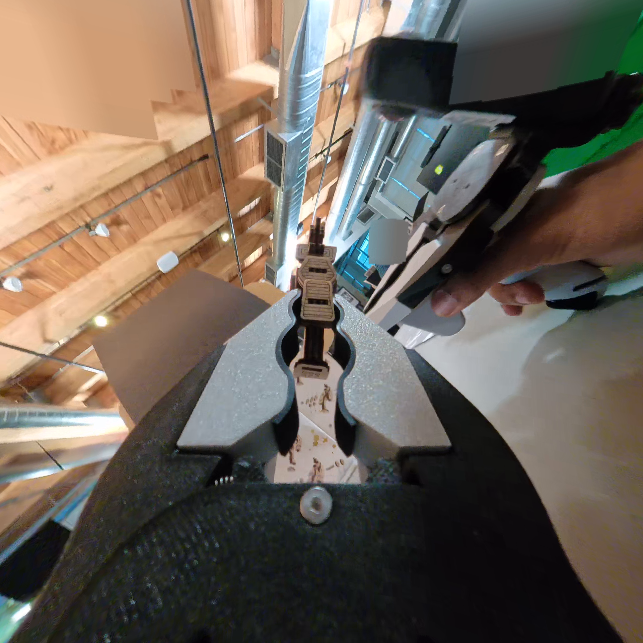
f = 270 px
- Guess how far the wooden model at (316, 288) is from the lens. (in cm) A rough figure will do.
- 13 cm
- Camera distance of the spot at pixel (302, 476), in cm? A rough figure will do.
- 32 cm
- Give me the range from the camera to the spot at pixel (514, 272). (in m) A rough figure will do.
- 0.15 m
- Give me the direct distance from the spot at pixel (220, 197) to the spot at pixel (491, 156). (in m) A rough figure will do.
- 4.24 m
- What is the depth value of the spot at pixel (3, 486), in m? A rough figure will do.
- 4.07 m
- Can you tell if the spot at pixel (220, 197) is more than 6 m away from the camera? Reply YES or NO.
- NO
